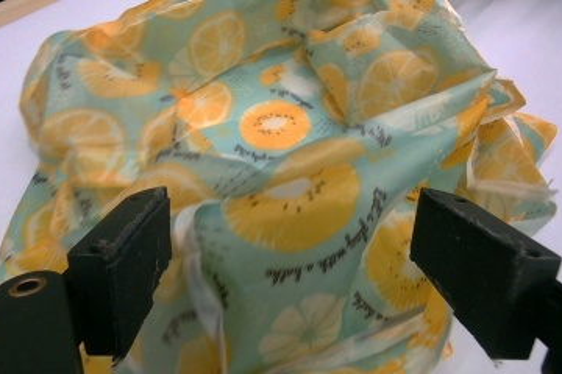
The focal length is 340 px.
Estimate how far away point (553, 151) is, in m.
0.221
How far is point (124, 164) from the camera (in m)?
0.154
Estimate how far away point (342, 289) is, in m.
0.124
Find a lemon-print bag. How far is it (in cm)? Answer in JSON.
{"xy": [292, 108], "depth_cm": 24.0}
